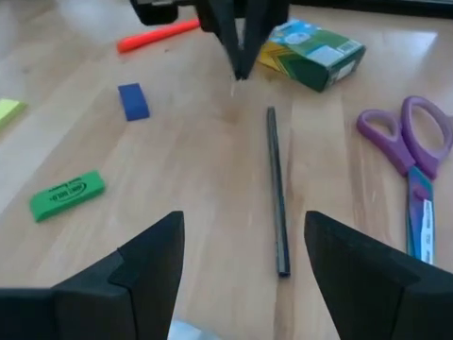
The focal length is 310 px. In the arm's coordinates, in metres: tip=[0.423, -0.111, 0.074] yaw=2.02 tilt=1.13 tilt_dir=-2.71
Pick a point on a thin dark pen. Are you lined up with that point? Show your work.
Thin dark pen: pixel (276, 189)
Spot straight below the gripper: (230, 309)
Gap right in the image ≈ 0.035 m
Gap up in the image ≈ 0.083 m
Image right, in the arm's axes = (cos(yaw), sin(yaw)) = (cos(2.02), sin(2.02)) = (-0.434, 0.901)
Image up, in the arm's axes = (-sin(yaw), cos(yaw)) = (-0.901, -0.434)
Move = gap right × image right + gap up × image up = 0.035 × (-0.434, 0.901) + 0.083 × (-0.901, -0.434) = (-0.090, -0.004) m
New position = tip + move = (0.423, -0.111) + (-0.090, -0.004) = (0.333, -0.115) m
Length of the move = √((-0.090)² + (-0.004)²) = 0.090 m
Lined up (within 0.02 m)? 0.090 ≥ 0.02, so no
